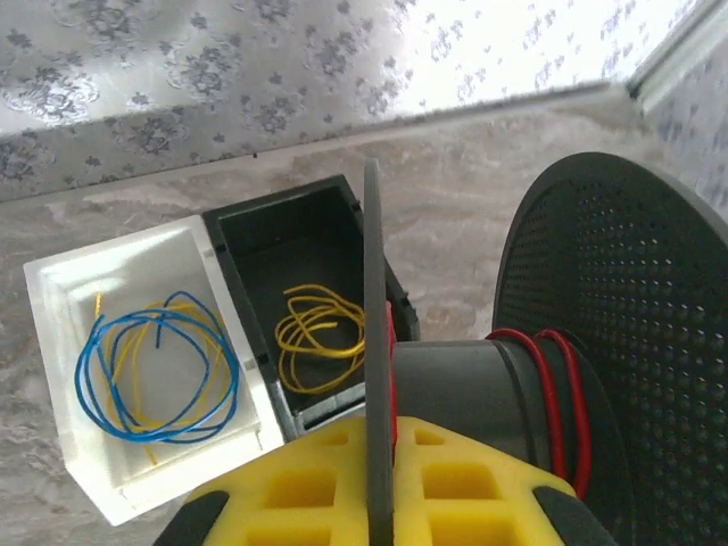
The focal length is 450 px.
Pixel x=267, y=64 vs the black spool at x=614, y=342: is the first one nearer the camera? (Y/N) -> N
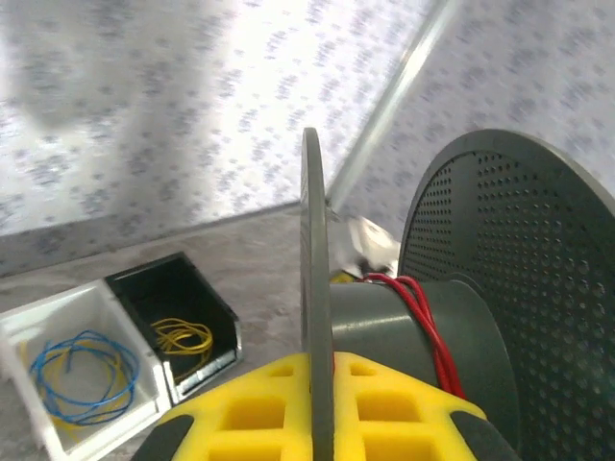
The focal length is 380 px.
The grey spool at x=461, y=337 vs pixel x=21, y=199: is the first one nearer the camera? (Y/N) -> Y
